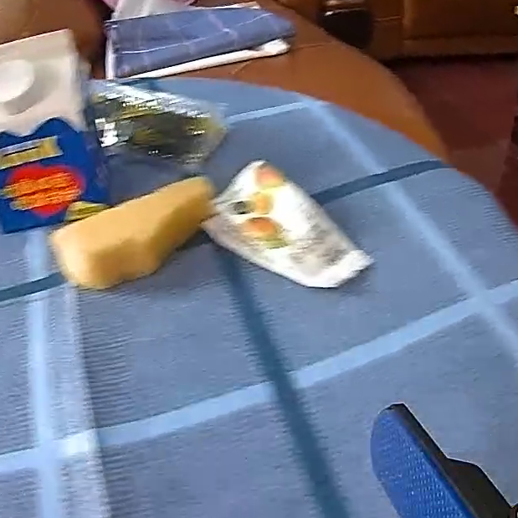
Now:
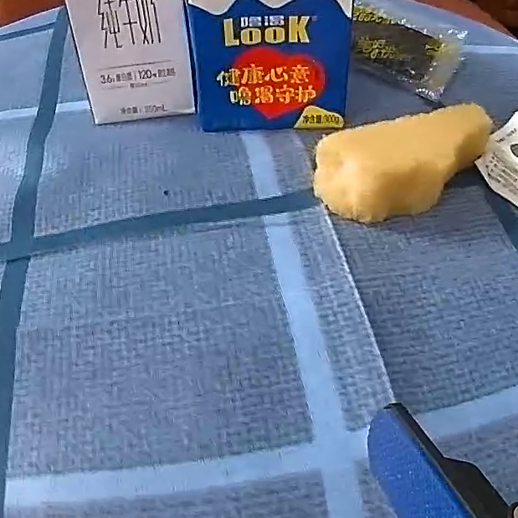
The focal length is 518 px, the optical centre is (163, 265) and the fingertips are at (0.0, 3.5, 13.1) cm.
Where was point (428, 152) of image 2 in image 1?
[133, 230]
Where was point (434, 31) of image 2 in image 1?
[204, 110]
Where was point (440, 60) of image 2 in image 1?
[208, 135]
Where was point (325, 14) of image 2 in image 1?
[65, 132]
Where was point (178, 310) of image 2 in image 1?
out of view
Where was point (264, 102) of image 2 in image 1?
[40, 205]
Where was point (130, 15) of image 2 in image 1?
out of view
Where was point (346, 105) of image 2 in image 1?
[109, 195]
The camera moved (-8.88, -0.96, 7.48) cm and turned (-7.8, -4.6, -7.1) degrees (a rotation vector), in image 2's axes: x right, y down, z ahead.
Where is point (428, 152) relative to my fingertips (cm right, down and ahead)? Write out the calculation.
In image 1: (133, 230)
Lens distortion: too large to triangulate
Depth ≈ 17.4 cm
Right of the camera ≈ 10.0 cm
Down from the camera ≈ -4.3 cm
Offset = (right, down, depth) − fingertips = (10.0, -4.3, 17.4) − (0.0, 3.5, 13.1) = (10.0, -7.8, 4.3) cm
Between the fingers? no
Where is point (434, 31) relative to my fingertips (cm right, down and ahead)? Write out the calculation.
In image 1: (204, 110)
Lens distortion: too large to triangulate
Depth ≈ 24.2 cm
Right of the camera ≈ 15.4 cm
Down from the camera ≈ -13.3 cm
Offset = (right, down, depth) − fingertips = (15.4, -13.3, 24.2) − (0.0, 3.5, 13.1) = (15.4, -16.8, 11.1) cm
Between the fingers? no
